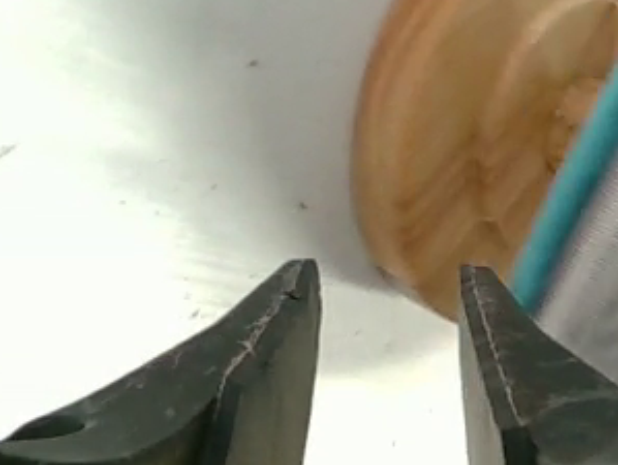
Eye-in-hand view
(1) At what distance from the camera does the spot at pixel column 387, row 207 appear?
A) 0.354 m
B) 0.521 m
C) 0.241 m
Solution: C
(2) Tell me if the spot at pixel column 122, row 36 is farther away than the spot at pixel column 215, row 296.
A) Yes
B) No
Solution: B
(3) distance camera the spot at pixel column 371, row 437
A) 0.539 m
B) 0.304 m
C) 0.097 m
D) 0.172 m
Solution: B
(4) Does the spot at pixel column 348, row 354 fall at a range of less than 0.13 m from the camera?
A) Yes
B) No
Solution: B
